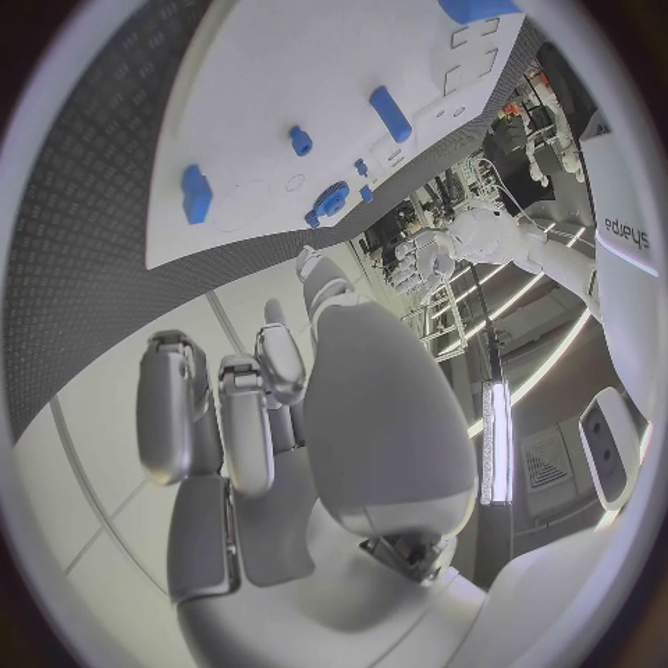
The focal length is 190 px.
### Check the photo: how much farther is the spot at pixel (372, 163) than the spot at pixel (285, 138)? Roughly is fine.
It's 0.12 m deeper.

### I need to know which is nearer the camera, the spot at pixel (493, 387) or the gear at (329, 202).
Pretty sure it's the gear at (329, 202).

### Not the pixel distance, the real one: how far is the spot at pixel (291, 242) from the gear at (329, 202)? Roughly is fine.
Roughly 0.16 m.

